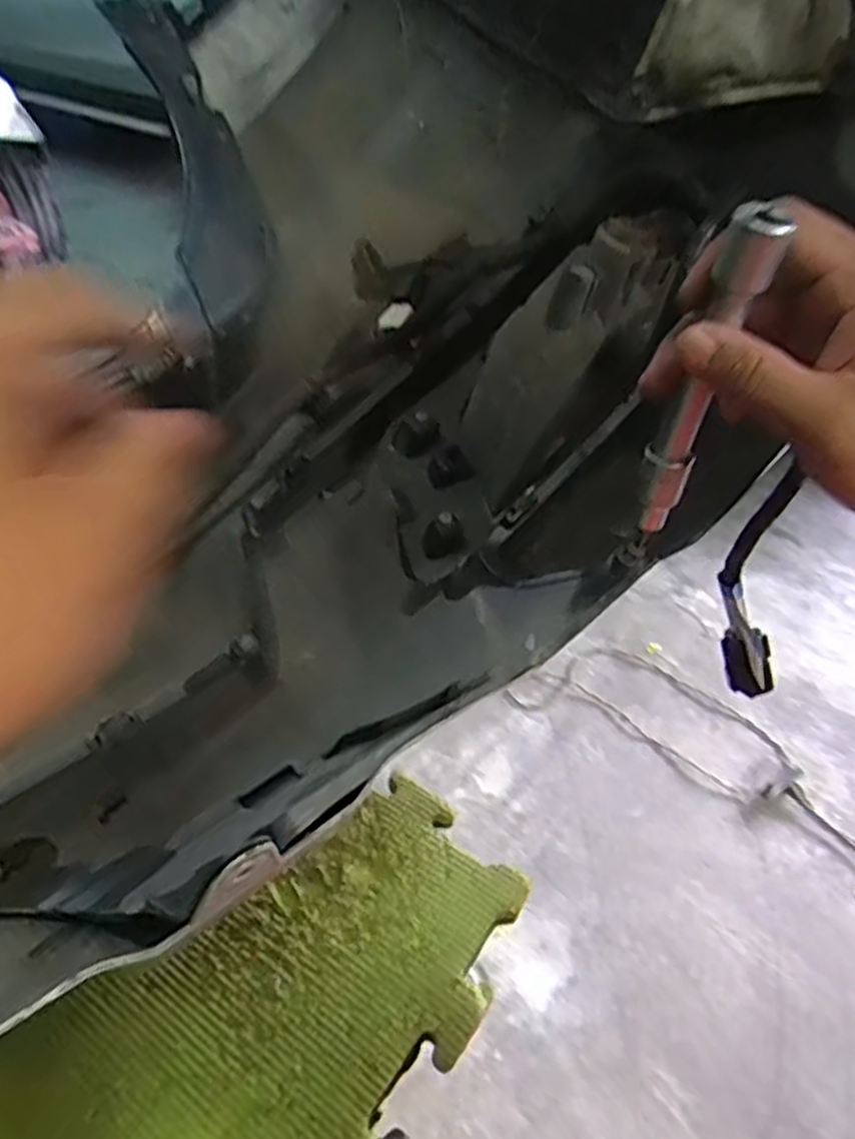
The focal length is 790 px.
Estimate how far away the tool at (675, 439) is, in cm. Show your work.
Edges: (776, 205), (639, 530)
Actual size across the line of sight ≈ 14.6 cm
Apparent size = √((776 - 639)² + (530 - 205)²) = 353 px
Distance = focal length · actual size / apparent size = 790 · 14.6 / 353 = 32.7 cm
